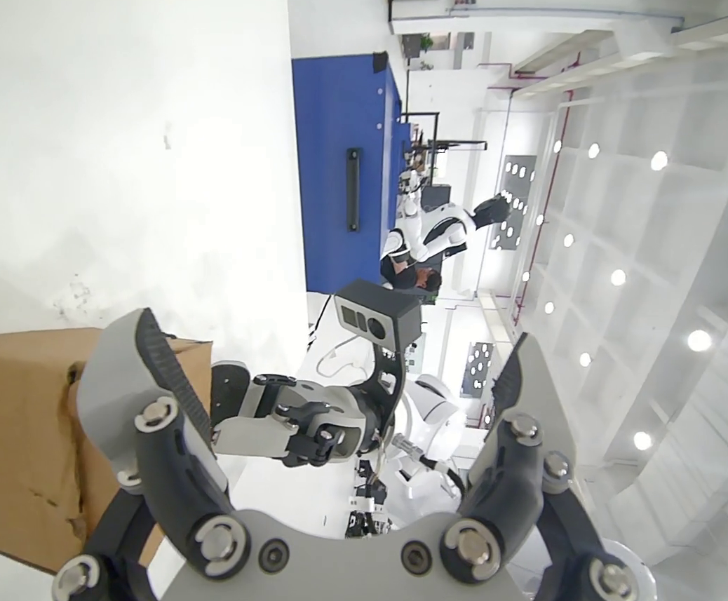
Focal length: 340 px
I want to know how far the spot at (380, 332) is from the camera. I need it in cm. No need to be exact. Approximately 27 cm.
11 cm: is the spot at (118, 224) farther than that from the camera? Yes.
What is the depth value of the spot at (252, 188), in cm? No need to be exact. Approximately 38 cm.
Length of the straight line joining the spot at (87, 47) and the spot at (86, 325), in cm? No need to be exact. Approximately 16 cm.
